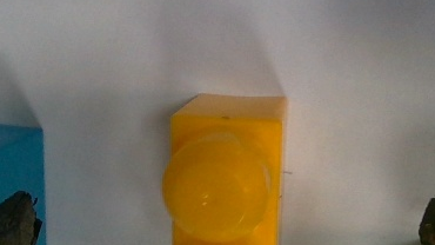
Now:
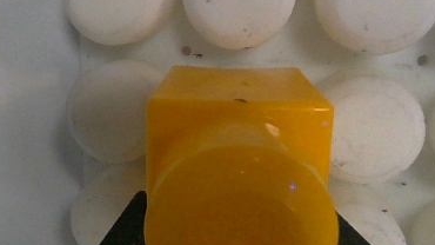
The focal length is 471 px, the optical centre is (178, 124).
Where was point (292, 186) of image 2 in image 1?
moved
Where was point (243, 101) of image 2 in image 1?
moved
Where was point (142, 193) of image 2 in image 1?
on the gripper
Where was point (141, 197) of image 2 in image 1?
on the gripper
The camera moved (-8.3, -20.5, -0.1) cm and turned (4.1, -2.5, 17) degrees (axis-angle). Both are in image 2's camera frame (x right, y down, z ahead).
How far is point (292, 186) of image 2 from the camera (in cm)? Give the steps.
Match in image 1: it moved, so can't triangulate
Depth by eye ≈ 6.5 cm
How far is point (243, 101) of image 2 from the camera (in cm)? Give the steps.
Match in image 1: it moved, so can't triangulate
Depth by eye ≈ 8.1 cm
